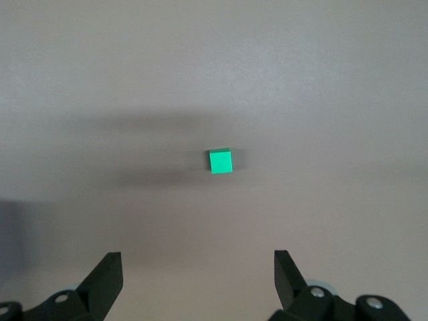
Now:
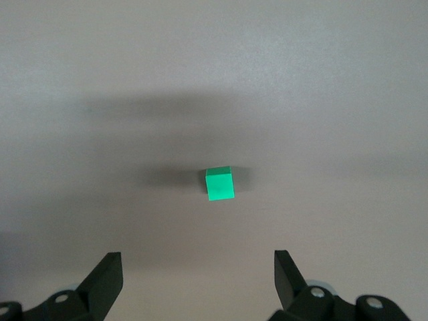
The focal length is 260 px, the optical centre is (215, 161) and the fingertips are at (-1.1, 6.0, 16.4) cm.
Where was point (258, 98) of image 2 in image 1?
[254, 105]
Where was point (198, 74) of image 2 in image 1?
[196, 85]
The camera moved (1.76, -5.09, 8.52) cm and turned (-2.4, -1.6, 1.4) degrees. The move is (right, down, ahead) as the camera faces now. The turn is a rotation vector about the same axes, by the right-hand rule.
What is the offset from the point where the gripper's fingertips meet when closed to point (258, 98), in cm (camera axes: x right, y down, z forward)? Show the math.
Same point in image 1: (254, 105)
Lens distortion: small
Corrected for the turn = (254, 105) rotated by (2.4, 1.6, -1.4) degrees = (260, 92)
Disparity in y = 92 - 98 = -6 px, too small to triangulate
Depth ≈ 35.1 cm
Right of the camera = (x - centre x) * depth / focal length = (258 - 215) * 35.1 / 260 = 5.8 cm
Down from the camera = (y - centre y) * depth / focal length = (98 - 161) * 35.1 / 260 = -8.5 cm
Offset = (right, down, depth) - fingertips = (5.8, -8.5, 35.1) - (-1.1, 6.0, 16.4) = (6.9, -14.5, 18.7) cm
Between the fingers? no
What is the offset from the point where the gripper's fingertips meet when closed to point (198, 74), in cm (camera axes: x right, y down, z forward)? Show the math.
Same point in image 1: (196, 85)
Lens distortion: too large to triangulate
Depth ≈ 34.5 cm
Right of the camera = (x - centre x) * depth / focal length = (198 - 215) * 34.5 / 260 = -2.3 cm
Down from the camera = (y - centre y) * depth / focal length = (74 - 161) * 34.5 / 260 = -11.5 cm
Offset = (right, down, depth) - fingertips = (-2.3, -11.5, 34.5) - (-1.1, 6.0, 16.4) = (-1.2, -17.5, 18.1) cm
Between the fingers? no
